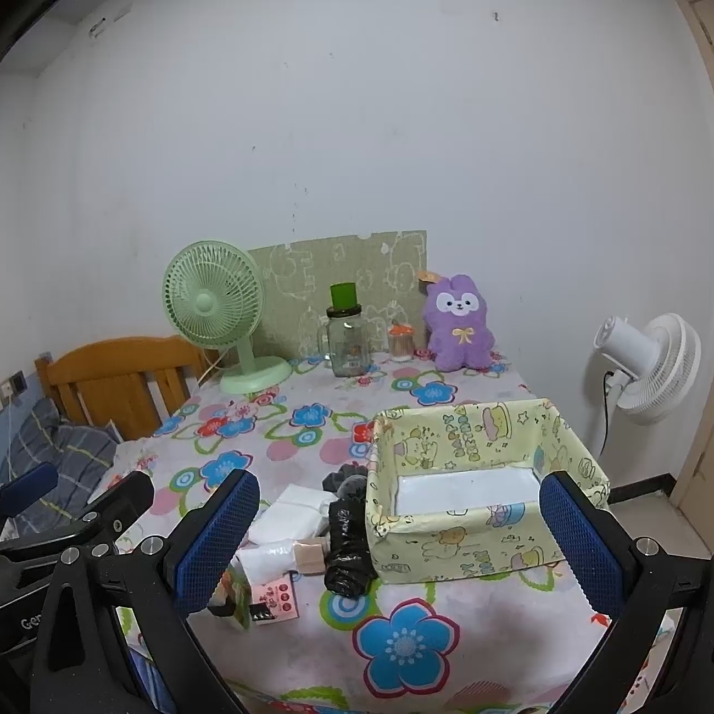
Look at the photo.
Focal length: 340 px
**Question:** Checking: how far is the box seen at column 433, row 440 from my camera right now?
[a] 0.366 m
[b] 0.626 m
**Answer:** a

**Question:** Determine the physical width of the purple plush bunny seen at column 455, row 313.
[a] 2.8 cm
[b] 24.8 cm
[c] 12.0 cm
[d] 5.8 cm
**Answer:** c

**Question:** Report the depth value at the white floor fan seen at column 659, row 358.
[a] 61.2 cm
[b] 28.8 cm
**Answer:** a

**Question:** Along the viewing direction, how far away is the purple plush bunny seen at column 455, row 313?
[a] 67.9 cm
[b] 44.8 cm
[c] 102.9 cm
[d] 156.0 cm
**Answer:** a

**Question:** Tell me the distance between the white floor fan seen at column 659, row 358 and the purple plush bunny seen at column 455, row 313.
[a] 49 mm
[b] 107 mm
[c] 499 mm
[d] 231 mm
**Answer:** c

